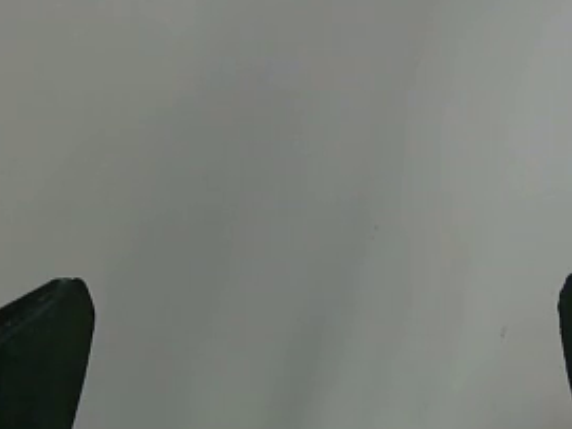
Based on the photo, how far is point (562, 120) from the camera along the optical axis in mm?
459

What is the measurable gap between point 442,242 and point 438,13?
135 millimetres

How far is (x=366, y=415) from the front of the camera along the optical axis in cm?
40.4

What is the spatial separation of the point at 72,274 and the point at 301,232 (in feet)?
0.378

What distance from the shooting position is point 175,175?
0.423 metres

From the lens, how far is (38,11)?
1.433ft

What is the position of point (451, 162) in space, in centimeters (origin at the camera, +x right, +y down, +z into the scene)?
(9.0, -2.8, 44.4)

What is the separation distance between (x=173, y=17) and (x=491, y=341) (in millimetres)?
241

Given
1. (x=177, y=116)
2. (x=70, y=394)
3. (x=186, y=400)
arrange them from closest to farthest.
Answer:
(x=70, y=394) → (x=186, y=400) → (x=177, y=116)

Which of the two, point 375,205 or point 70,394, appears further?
point 375,205

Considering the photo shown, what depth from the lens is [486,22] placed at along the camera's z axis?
470 mm

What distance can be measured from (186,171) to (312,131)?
7.0 centimetres

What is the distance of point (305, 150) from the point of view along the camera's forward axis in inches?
17.14

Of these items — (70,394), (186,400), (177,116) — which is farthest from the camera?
(177,116)

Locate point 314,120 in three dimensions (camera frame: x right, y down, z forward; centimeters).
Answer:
(1.5, -5.0, 44.0)

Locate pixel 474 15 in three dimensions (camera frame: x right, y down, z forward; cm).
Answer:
(10.9, -11.5, 46.9)

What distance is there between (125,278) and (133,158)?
0.062 metres

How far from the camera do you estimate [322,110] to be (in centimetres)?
44.3

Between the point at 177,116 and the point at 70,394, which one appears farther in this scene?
the point at 177,116

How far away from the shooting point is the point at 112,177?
1.374 ft

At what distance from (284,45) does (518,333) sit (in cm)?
19.8

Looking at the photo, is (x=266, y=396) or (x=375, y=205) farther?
(x=375, y=205)

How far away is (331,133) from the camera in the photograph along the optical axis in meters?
0.439
